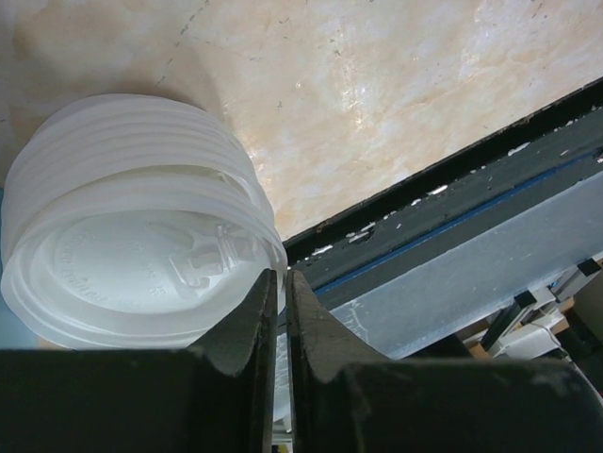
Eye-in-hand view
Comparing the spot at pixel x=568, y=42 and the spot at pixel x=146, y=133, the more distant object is the spot at pixel x=568, y=42.
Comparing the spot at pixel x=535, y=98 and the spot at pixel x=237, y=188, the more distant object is the spot at pixel x=535, y=98.
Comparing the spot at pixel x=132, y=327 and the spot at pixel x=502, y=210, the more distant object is the spot at pixel x=502, y=210.
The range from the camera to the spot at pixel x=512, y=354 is 98.6 centimetres.
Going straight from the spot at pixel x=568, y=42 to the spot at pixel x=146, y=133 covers 22.5 centimetres.
